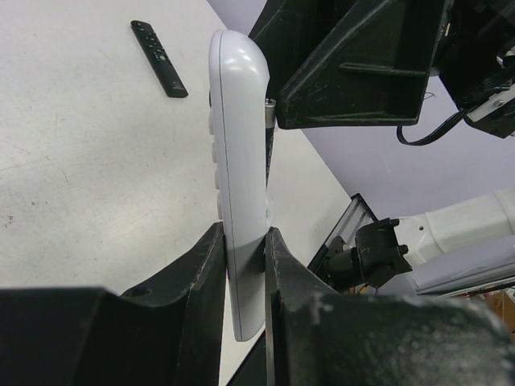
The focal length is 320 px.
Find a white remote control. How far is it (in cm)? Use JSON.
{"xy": [238, 68], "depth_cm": 9.6}
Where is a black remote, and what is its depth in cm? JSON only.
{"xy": [165, 71], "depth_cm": 51.3}
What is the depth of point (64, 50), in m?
0.416
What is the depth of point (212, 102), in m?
0.102
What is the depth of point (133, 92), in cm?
46.3
